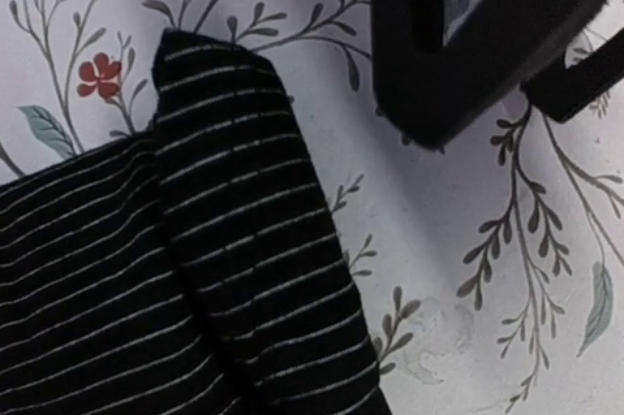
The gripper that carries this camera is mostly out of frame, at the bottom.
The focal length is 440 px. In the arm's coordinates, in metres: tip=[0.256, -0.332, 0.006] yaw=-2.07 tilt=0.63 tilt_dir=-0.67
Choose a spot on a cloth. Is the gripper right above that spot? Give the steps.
Cloth: pixel (151, 288)
Going straight down, the gripper lands at: (334, 405)
Gap right in the picture ≈ -0.041 m
Gap up in the picture ≈ 0.027 m
Picture right, in the arm's axes = (cos(yaw), sin(yaw)) = (cos(-2.07), sin(-2.07)) = (-0.479, -0.878)
Picture up, in the arm's axes = (-sin(yaw), cos(yaw)) = (0.878, -0.479)
Move = gap right * picture right + gap up * picture up = -0.041 * (-0.479, -0.878) + 0.027 * (0.878, -0.479) = (0.043, 0.023) m
New position = tip + move = (0.256, -0.332) + (0.043, 0.023) = (0.299, -0.309) m
Length of the move = sqrt(0.043^2 + 0.023^2) = 0.049 m
Lined up (within 0.02 m)? 0.049 >= 0.02, so no
